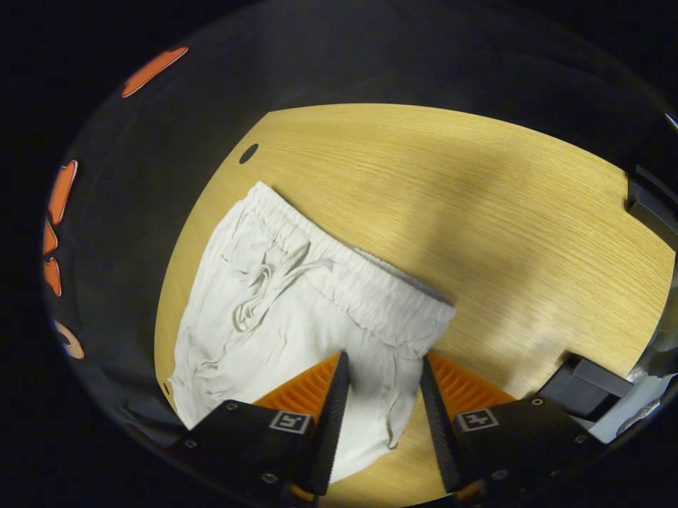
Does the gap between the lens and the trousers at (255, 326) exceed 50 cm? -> no
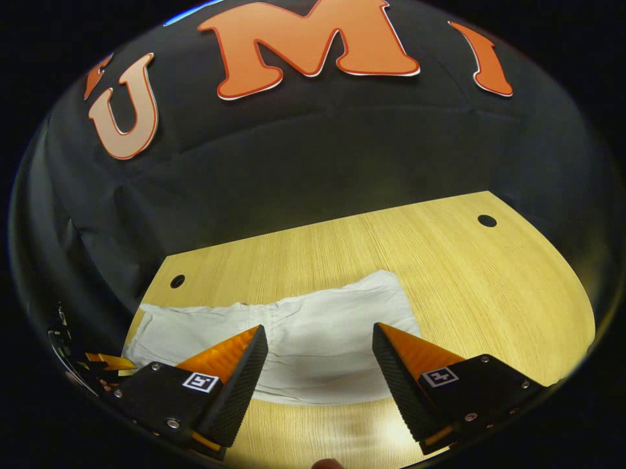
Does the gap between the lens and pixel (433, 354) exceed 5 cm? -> yes
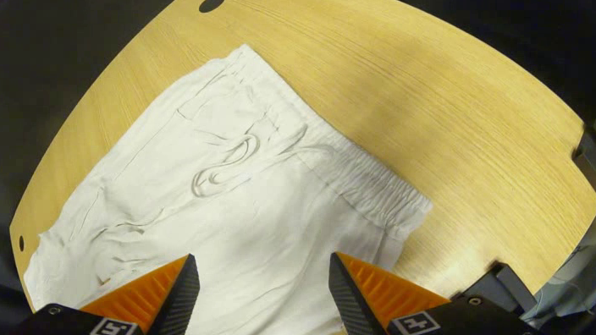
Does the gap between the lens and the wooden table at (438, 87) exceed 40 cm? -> no
